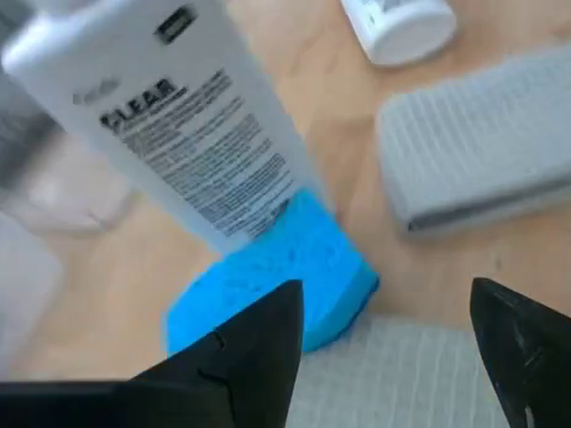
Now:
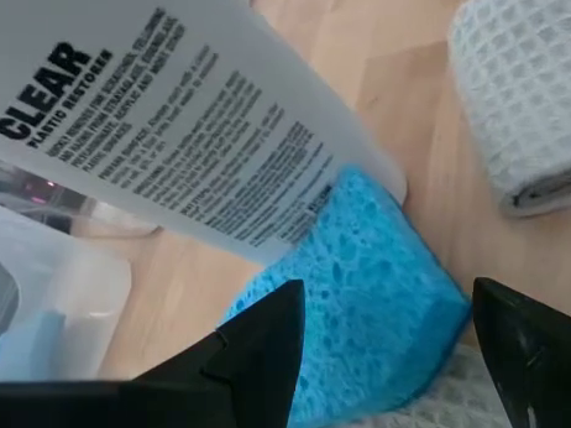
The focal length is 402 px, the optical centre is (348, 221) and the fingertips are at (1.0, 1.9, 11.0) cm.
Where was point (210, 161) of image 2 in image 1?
[219, 166]
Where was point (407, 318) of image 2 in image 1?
[334, 287]
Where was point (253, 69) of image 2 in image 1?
[261, 114]
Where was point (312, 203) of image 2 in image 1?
[273, 210]
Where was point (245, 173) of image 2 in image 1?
[237, 179]
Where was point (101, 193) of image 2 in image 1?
[140, 175]
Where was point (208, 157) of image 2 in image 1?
[218, 164]
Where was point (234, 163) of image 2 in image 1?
[233, 171]
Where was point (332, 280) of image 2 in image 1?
[282, 264]
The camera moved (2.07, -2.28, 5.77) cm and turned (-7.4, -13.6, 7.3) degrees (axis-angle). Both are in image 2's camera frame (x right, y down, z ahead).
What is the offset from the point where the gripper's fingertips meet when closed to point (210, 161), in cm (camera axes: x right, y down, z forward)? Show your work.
Match in image 1: (219, 166)
Lens distortion: small
With the camera's turn undone = (219, 166) rotated by (7.4, 13.6, -7.3) degrees = (308, 126)
Parallax in x = 308 - 210 = 98 px
Pixels from centre = 308 - 348 = -40 px
Depth = (focal length * move right - pixels from centre * move ahead) / parallax = (402 * 2.07 - (-40) * 5.77) / 98 = (832.14 - (-230.8)) / 98 = 1062.94 / 98 = 10.8 cm
Right of the camera = (x - centre x) * depth / focal length = (210 - 348) * 10.8 / 402 = -3.7 cm
Down from the camera = (y - centre y) * depth / focal length = (161 - 221) * 10.8 / 402 = -1.6 cm
From the fingertips = (right, down, depth) - fingertips = (-3.7, -1.6, 10.8) - (1.0, 1.9, 11.0) = (-4.7, -3.5, -0.2) cm
Between the fingers? no
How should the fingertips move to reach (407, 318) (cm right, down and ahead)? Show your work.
Match in image 1: (334, 287)
Lens distortion: small
With the camera's turn undone = (334, 287) rotated by (7.4, 13.6, -7.3) degrees = (435, 230)
Parallax in y = 230 - 318 = -88 px
Pixels from centre = 230 - 221 = 9 px
Depth = (focal length * move down - pixels from centre * move ahead) / parallax = (402 * (-2.28) - 9 * 5.77) / (-88) = (-916.56 - 51.93) / (-88) = -968.49 / (-88) = 11.0 cm
Right of the camera = (x - centre x) * depth / focal length = (407 - 348) * 11.0 / 402 = 1.6 cm
Down from the camera = (y - centre y) * depth / focal length = (318 - 221) * 11.0 / 402 = 2.7 cm
From the fingertips = (right, down, depth) - fingertips = (1.6, 2.7, 11.0) - (1.0, 1.9, 11.0) = (0.6, 0.8, 0.0) cm
Between the fingers? yes
